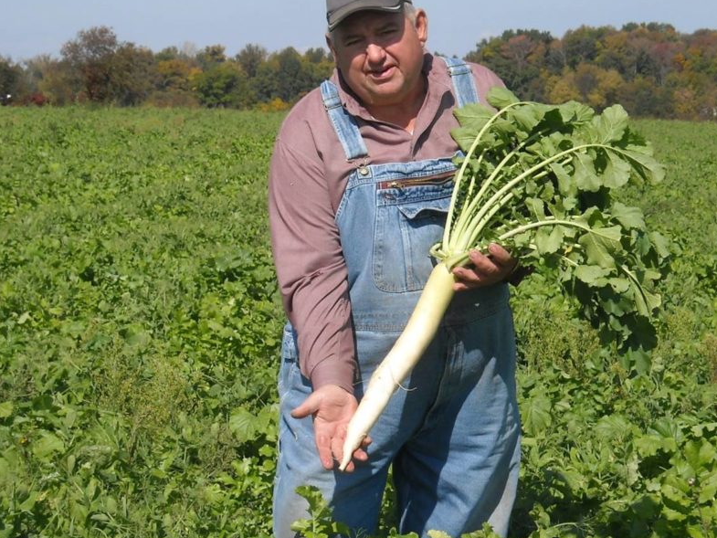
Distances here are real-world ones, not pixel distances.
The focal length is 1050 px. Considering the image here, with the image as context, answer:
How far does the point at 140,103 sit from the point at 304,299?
163 feet

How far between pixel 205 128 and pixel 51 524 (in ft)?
86.2

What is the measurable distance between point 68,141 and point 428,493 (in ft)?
66.9

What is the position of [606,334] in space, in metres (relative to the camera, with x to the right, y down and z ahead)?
(0.72, 0.19, 3.00)

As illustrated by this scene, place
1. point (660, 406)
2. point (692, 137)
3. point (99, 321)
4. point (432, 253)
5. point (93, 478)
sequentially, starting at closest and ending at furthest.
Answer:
point (432, 253)
point (93, 478)
point (660, 406)
point (99, 321)
point (692, 137)

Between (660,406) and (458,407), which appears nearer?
(458,407)

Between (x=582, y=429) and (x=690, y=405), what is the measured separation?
0.72 metres

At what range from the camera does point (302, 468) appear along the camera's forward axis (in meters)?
3.18

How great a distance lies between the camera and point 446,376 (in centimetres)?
313

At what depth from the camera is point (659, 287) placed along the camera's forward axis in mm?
7529

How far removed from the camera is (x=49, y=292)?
775cm

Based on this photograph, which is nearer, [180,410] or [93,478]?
[93,478]

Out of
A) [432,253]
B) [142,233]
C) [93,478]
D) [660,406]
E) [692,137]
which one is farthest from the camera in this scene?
[692,137]

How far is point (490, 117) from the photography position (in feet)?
9.72

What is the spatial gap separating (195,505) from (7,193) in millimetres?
9708

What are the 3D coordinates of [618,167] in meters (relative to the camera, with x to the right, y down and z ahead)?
(0.72, -0.28, 2.87)

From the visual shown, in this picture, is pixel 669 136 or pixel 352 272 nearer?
pixel 352 272

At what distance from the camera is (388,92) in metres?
2.93

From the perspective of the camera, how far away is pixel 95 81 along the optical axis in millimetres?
56258

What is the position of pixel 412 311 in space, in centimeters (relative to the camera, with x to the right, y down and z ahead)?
(16, 12, 306)

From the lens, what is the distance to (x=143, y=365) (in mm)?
6040

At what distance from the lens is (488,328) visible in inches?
125

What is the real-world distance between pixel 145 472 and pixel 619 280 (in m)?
2.67
